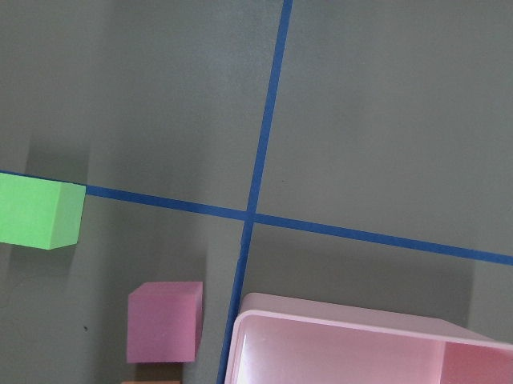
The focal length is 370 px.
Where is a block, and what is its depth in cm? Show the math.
Location: (40, 210)
Edge pixels: (33, 246), (43, 180)
Apparent span = sqrt((43 - 33)^2 + (246 - 180)^2) = 67 px
Physical span: about 5.9 cm
Distance = focal length * physical span / apparent span = 370 * 5.9 / 67 = 32.6 cm
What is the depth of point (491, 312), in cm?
40.9
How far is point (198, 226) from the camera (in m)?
0.393
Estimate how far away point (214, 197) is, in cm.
39.5
